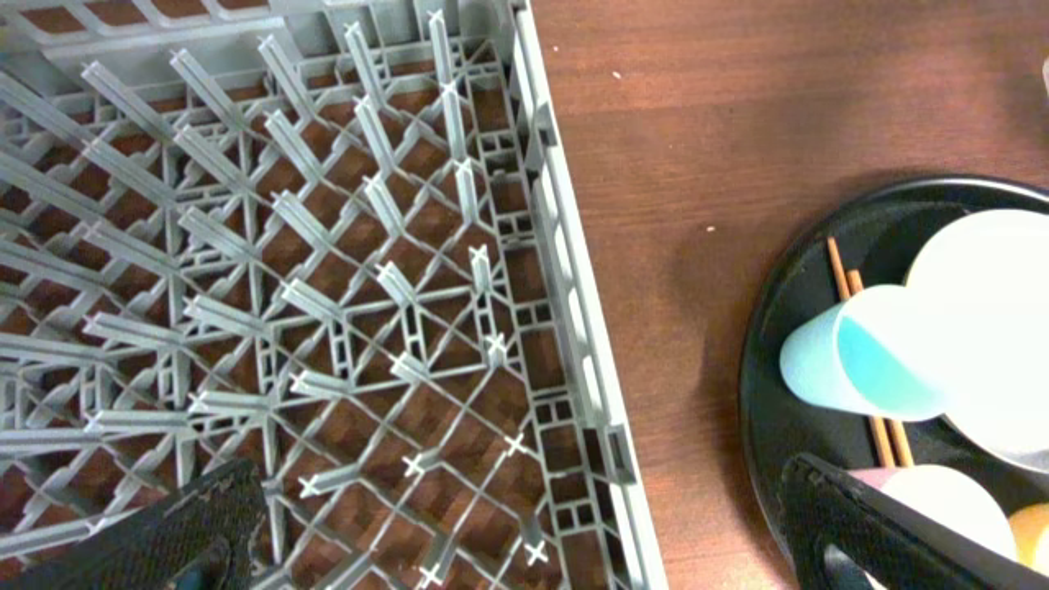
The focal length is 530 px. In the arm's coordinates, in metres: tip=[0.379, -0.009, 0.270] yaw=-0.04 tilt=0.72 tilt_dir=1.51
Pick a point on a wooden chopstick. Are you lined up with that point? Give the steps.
Wooden chopstick: pixel (879, 433)
Going straight down, the gripper lands at: (513, 452)
Offset right in the image ≈ 0.254 m
Offset up in the image ≈ 0.014 m
Image right, in the arm's axes = (cos(yaw), sin(yaw)) = (cos(-0.04), sin(-0.04)) = (0.999, -0.040)
Image up, in the arm's axes = (-sin(yaw), cos(yaw)) = (0.040, 0.999)
Move = offset right · image right + offset up · image up = 0.254 · (0.999, -0.040) + 0.014 · (0.040, 0.999) = (0.254, 0.004) m
Target = tip + move = (0.379, -0.009) + (0.254, 0.004) = (0.633, -0.005) m
Distance to move = √(0.254² + 0.004²) = 0.254 m
Lined up (within 0.02 m)? 0.254 ≥ 0.02, so no
